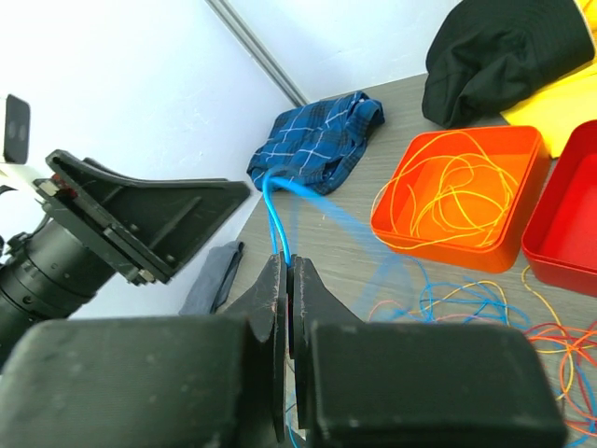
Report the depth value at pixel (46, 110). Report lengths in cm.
65.5 cm.
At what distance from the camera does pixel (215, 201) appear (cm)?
25.6 cm.
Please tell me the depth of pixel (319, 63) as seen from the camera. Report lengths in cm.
87.5 cm.
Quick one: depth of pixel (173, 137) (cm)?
81.0 cm.
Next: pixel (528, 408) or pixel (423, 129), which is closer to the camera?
Pixel (528, 408).
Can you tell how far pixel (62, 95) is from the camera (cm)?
66.9 cm.
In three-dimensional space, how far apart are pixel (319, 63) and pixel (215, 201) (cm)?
72.7 cm.
